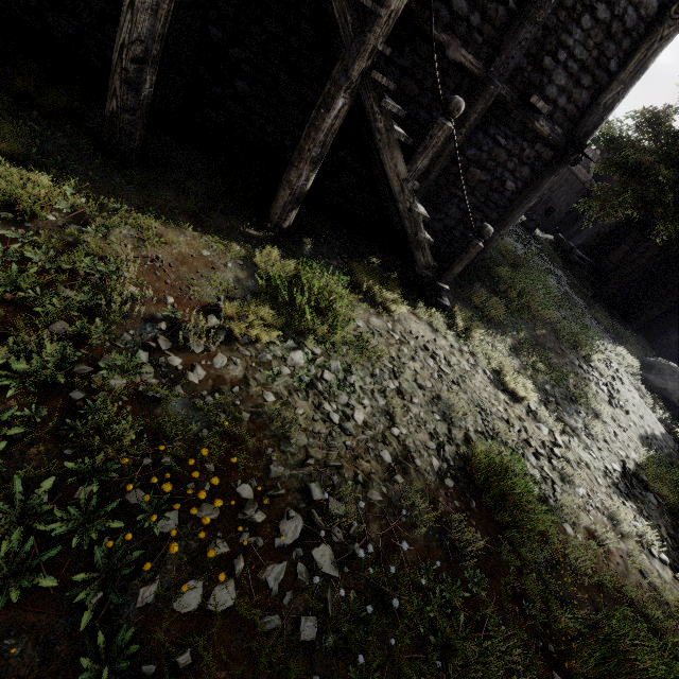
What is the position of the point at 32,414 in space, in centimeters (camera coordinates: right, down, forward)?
(-206, 50, 228)

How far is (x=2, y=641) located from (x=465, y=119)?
28.8 ft

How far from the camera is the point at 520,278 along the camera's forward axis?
9.49 metres

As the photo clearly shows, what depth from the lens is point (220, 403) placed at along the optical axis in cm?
314

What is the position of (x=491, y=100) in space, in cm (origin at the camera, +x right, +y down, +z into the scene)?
(294, -462, 655)

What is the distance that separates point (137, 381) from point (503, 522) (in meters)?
4.18

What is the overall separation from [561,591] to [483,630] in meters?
1.37

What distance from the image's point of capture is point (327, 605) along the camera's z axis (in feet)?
8.11

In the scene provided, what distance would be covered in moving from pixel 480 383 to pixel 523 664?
12.7ft

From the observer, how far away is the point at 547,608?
353cm

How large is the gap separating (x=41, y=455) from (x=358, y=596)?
8.11ft

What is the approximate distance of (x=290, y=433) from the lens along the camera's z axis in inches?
129

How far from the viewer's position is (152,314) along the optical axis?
3414mm

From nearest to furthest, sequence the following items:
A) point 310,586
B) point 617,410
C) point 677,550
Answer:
point 310,586, point 677,550, point 617,410

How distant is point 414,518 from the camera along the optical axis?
3.35 metres

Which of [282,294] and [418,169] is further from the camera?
[418,169]

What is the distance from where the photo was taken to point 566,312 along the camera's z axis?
11.2m

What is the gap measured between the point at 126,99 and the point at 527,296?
9.85 meters

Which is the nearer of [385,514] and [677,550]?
[385,514]

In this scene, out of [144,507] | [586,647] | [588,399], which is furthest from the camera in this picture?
[588,399]

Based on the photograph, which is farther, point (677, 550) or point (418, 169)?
point (677, 550)

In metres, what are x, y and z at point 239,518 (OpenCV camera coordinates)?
(-0.76, 1.35, 2.57)

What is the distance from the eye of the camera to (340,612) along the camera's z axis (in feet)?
7.99
